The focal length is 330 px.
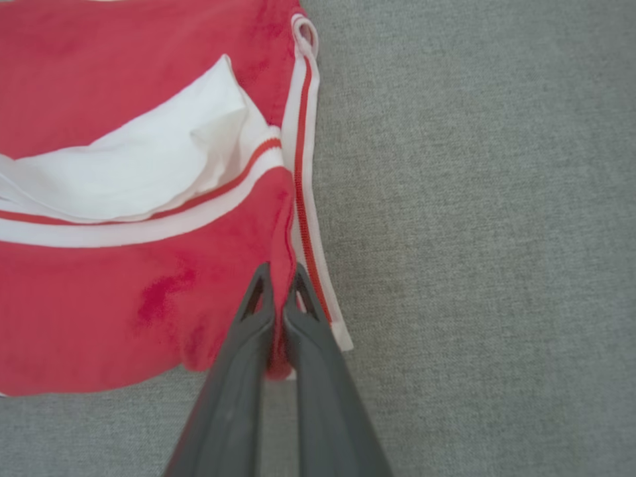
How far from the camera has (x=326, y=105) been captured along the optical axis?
5.94 inches

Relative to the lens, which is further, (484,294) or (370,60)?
(370,60)

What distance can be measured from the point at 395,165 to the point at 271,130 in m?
0.055

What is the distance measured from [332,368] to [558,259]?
111 millimetres

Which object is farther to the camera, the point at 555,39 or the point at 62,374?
the point at 555,39

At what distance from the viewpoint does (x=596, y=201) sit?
0.135 metres

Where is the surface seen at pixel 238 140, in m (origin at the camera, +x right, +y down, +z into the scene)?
(-0.035, -0.043, 0.143)

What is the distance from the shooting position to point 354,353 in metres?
0.125

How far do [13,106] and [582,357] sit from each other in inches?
11.46

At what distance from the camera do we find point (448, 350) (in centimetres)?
12.4

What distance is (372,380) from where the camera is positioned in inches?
4.82

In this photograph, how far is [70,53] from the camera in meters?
0.172

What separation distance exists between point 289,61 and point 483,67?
87 millimetres

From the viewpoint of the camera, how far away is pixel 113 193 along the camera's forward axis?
0.137m

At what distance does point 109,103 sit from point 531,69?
0.650ft

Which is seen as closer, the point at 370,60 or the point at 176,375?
the point at 176,375

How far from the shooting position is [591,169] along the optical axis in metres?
0.138

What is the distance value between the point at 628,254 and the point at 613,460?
0.076m

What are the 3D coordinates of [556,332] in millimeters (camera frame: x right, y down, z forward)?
(88, 35, 123)

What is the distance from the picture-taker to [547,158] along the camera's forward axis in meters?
0.140

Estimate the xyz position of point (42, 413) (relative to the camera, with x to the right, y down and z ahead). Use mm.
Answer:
(-124, 78, 127)
